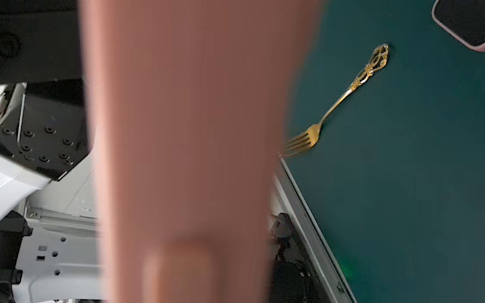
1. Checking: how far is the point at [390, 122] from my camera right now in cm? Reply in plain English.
The point at [390, 122] is at a depth of 44.5 cm.
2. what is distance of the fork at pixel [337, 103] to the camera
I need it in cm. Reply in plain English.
The z-distance from the camera to the fork at pixel [337, 103] is 52.2 cm.
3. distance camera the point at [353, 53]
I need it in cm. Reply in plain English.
The scene depth at the point at [353, 53] is 51.3 cm.
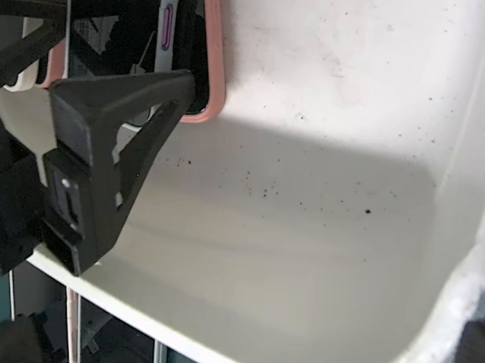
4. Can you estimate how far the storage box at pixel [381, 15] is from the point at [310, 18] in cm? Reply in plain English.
Measured point to point, the point at [310, 18] and the storage box at pixel [381, 15] are 3.2 cm apart.
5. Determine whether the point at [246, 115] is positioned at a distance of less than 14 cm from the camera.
No
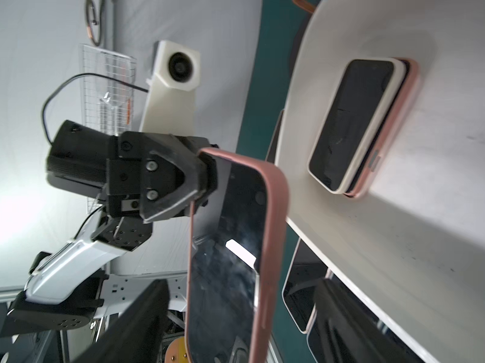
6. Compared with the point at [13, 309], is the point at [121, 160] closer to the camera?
Yes
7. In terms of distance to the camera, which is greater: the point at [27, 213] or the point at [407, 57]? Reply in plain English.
Comparing how far the point at [27, 213] and the point at [407, 57] are from the camera, the farther is the point at [27, 213].
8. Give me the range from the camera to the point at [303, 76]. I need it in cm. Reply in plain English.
The point at [303, 76] appears at a camera distance of 27.1 cm.
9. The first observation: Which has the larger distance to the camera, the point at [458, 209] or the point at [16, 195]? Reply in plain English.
Of the two, the point at [458, 209] and the point at [16, 195], the farther is the point at [458, 209].
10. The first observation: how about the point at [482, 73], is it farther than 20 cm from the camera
Yes
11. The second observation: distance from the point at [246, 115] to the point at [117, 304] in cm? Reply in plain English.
The real-world distance between the point at [246, 115] and the point at [117, 304] is approximately 10.1 cm.
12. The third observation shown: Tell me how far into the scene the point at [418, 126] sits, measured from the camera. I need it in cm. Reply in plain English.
The image puts the point at [418, 126] at a depth of 21.8 cm.
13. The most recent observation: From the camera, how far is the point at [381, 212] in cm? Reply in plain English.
Along the camera's viewing axis, the point at [381, 212] is 24.4 cm out.
